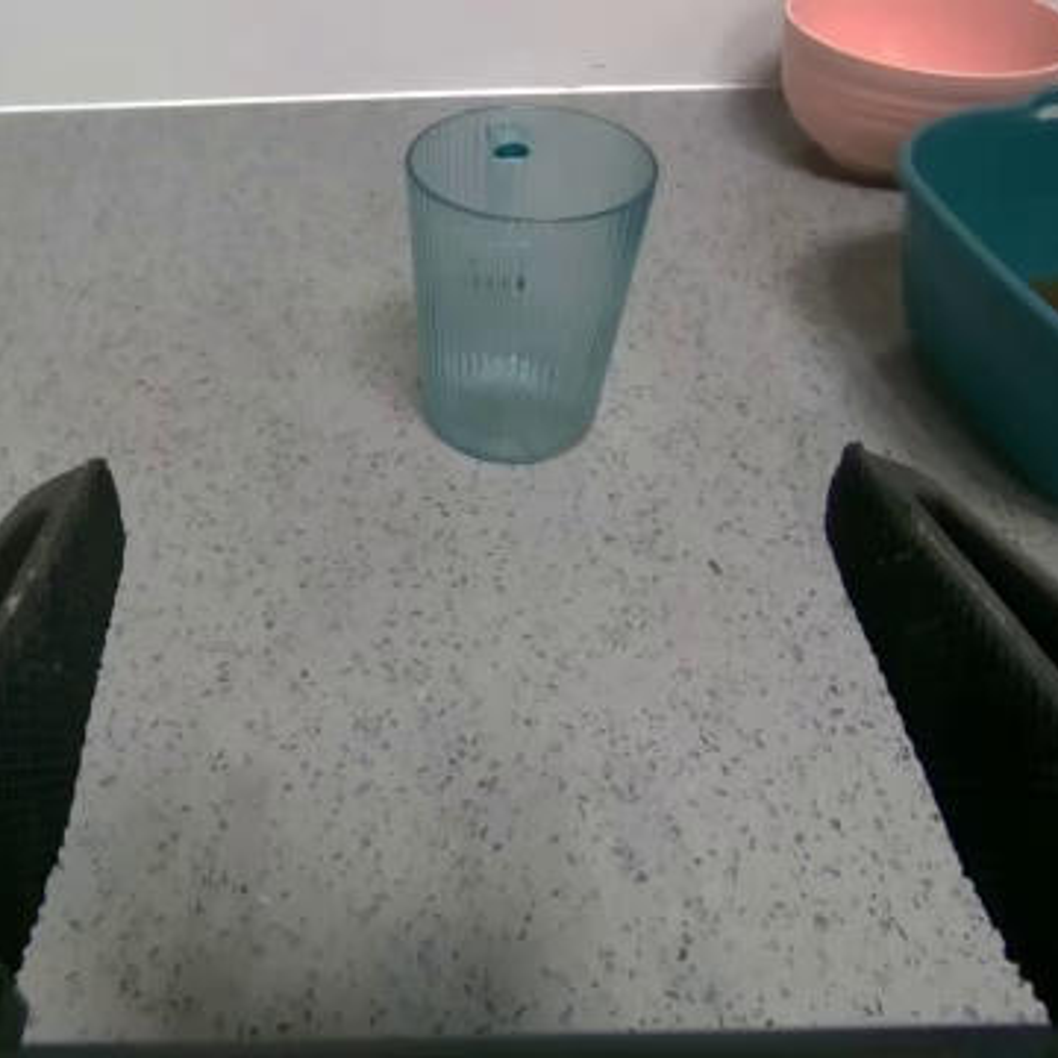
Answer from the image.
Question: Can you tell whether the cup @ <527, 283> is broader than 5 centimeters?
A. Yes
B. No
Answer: A.

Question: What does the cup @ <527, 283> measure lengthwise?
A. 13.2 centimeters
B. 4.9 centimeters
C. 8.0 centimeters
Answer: A.

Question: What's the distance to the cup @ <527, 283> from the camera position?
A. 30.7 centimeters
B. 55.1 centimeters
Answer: A.

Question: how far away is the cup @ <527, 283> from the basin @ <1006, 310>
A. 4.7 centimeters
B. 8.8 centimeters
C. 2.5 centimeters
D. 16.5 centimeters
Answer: D.

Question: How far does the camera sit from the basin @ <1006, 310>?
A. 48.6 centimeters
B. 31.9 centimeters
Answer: B.

